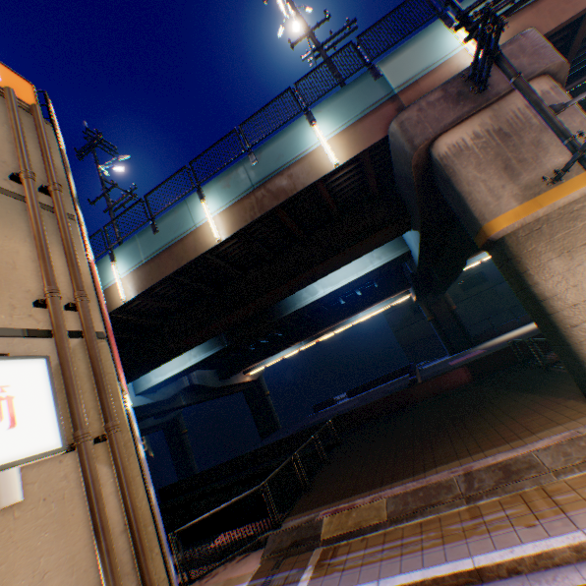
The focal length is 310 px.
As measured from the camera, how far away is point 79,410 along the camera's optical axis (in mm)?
4882

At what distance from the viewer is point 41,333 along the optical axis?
5326mm

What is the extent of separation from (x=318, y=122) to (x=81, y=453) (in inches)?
451

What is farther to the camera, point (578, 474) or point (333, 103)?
point (333, 103)

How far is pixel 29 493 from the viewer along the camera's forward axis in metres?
4.14

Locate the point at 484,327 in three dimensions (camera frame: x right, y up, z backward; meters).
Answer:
(26.73, -4.91, -44.30)

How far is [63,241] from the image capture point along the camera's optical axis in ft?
20.8

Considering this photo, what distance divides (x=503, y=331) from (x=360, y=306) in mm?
17428

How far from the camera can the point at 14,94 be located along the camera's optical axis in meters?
6.97

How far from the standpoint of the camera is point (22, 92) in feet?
24.8

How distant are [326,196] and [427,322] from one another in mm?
40665

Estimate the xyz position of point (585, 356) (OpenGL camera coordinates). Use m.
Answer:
(6.66, -1.45, -7.23)

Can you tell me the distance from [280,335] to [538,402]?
2438cm

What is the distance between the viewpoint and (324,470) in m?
11.8

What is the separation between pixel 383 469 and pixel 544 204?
8.27m

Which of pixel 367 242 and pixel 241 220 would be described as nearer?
pixel 241 220

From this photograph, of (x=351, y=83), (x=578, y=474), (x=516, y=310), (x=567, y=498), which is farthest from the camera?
(x=516, y=310)

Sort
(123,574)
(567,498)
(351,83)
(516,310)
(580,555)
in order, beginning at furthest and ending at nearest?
(516,310) → (351,83) → (567,498) → (123,574) → (580,555)

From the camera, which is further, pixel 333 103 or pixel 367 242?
pixel 367 242

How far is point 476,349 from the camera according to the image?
1200 inches

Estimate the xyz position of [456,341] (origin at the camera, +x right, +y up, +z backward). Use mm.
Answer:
(18202, -5439, -35176)

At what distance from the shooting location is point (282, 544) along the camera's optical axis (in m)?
7.38

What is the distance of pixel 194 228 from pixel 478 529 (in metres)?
12.0
